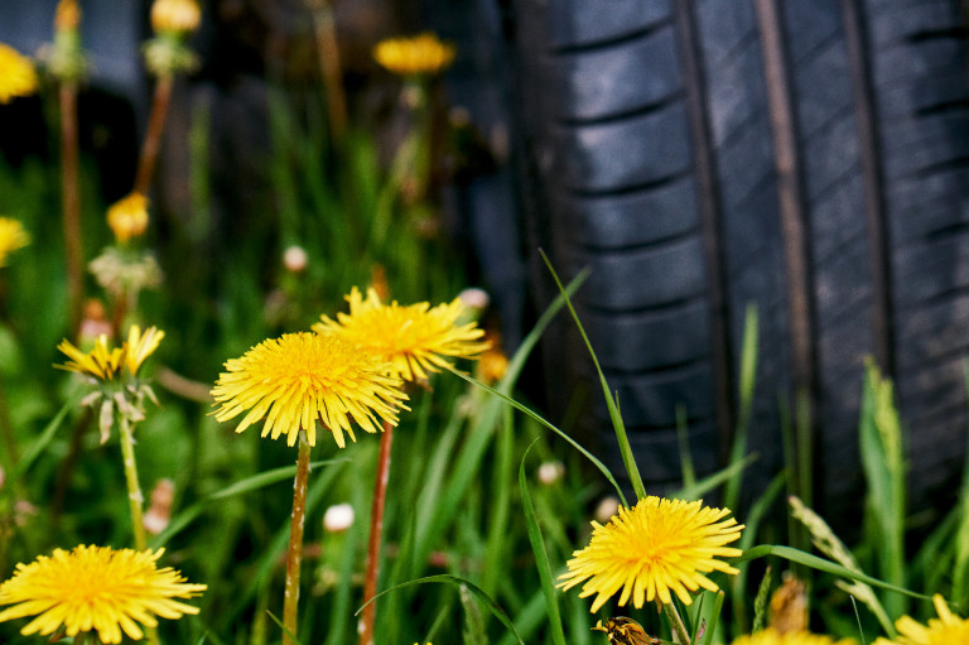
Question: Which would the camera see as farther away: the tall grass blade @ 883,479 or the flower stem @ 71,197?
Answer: The flower stem is the farther one.

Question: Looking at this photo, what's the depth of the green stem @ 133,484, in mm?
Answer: It's 296 mm away.

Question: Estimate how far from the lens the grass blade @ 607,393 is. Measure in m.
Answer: Roughly 0.288 m.

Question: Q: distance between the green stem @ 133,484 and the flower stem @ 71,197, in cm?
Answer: I get 22.9 cm.

